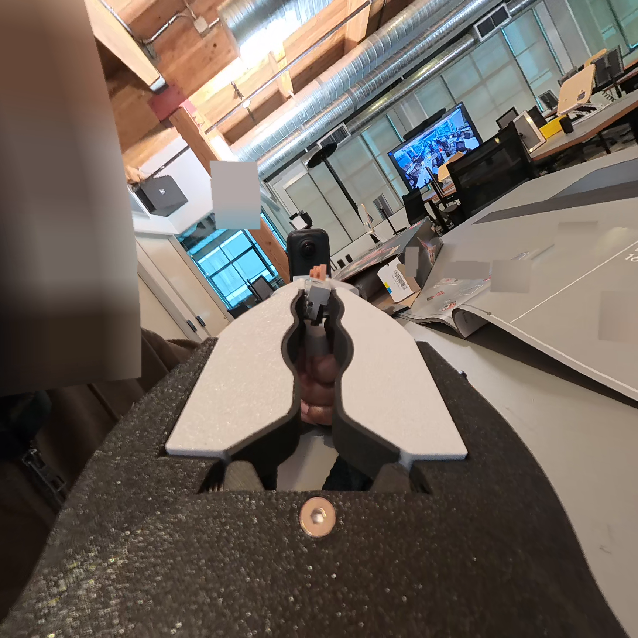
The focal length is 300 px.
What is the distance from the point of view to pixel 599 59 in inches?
131.34

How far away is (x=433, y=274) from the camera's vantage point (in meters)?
0.540

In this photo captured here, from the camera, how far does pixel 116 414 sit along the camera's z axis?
11.74 inches

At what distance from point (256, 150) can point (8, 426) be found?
5093mm

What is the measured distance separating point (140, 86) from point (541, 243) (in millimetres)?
3703

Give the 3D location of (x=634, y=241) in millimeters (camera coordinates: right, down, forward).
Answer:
(225, -56, 211)

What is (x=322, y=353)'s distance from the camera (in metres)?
0.247

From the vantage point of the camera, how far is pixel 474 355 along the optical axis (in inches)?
10.15

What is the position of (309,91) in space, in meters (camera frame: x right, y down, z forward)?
(-0.147, -3.325, 4.218)

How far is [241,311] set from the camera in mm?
2454

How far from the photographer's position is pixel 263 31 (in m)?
2.217

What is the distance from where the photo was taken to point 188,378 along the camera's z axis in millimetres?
81

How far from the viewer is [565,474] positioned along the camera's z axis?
14.0 cm

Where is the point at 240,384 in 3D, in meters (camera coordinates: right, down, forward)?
(-0.021, 0.017, 0.080)

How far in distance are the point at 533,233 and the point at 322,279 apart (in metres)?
0.406

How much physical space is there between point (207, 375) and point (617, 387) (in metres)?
0.193

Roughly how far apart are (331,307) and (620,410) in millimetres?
153

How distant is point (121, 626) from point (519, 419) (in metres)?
0.200
